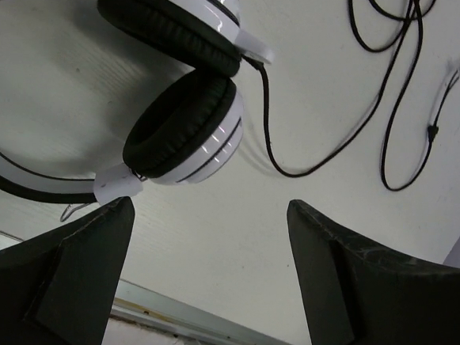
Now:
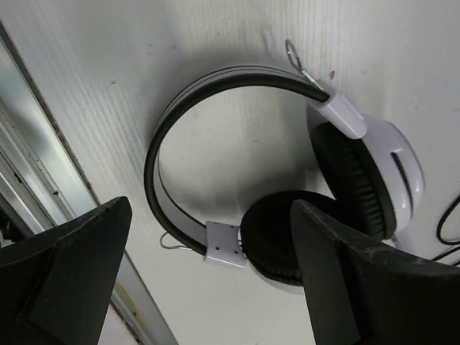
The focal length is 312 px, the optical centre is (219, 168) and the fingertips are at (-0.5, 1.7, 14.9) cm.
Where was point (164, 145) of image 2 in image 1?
out of view
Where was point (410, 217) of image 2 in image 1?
[236, 23]
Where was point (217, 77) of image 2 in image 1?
out of view
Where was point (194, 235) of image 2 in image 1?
[81, 190]
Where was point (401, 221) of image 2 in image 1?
[228, 33]
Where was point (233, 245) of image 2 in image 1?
[122, 173]
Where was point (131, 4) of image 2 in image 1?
out of view
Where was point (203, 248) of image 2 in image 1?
[93, 195]
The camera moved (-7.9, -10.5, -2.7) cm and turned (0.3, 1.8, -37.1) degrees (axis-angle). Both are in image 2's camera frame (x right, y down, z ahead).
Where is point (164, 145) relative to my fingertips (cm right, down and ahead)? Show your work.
Same point in image 1: out of view, so can't triangulate
Estimated depth ≈ 24.2 cm
Right of the camera = (x - centre x) * depth / focal length = (164 - 219) * 24.2 / 312 = -4.3 cm
Down from the camera = (y - centre y) * depth / focal length = (145 - 168) * 24.2 / 312 = -1.8 cm
From the fingertips = (right, down, depth) - fingertips = (-4.3, -1.8, 24.2) - (-0.5, 1.7, 14.9) = (-3.8, -3.5, 9.3) cm
Would the fingertips close on that exact spot? no
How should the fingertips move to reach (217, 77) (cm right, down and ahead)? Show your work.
Same point in image 1: out of view, so can't triangulate
Estimated depth ≈ 21.1 cm
Right of the camera = (x - centre x) * depth / focal length = (217 - 219) * 21.1 / 312 = -0.1 cm
Down from the camera = (y - centre y) * depth / focal length = (77 - 168) * 21.1 / 312 = -6.2 cm
From the fingertips = (right, down, depth) - fingertips = (-0.1, -6.2, 21.1) - (-0.5, 1.7, 14.9) = (0.4, -7.9, 6.2) cm
Would the fingertips close on that exact spot? no
